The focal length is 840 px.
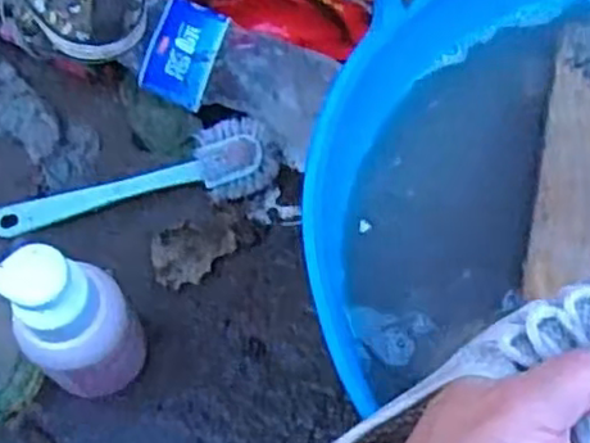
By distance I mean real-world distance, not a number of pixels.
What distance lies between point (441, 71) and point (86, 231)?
283 millimetres

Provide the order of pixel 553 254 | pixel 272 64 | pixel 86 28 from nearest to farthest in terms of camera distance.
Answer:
pixel 553 254 < pixel 86 28 < pixel 272 64

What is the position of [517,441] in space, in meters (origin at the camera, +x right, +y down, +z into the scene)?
(0.069, 0.068, 0.260)

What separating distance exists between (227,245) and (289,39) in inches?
6.88

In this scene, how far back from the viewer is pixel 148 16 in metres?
0.620

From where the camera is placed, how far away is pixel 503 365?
0.933ft

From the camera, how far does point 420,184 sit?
0.505 m

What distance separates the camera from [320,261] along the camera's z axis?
42.5 centimetres

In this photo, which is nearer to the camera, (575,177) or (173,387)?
(575,177)

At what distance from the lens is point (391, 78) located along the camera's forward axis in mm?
505

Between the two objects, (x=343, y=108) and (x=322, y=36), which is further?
(x=322, y=36)

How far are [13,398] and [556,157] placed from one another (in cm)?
37.4

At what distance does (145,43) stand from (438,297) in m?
0.301

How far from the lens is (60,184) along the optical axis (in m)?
0.647

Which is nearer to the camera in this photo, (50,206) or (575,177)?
(575,177)

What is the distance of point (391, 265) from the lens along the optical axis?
1.590 feet

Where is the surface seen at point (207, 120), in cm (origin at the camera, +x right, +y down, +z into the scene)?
(-6.9, -7.9, 65.9)

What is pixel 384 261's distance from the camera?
19.14 inches

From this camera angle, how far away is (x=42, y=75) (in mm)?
699

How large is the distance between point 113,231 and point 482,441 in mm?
417

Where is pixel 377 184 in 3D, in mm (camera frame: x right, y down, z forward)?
(50, -22, 505)

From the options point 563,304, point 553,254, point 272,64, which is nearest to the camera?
point 563,304

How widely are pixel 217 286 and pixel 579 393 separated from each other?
375mm
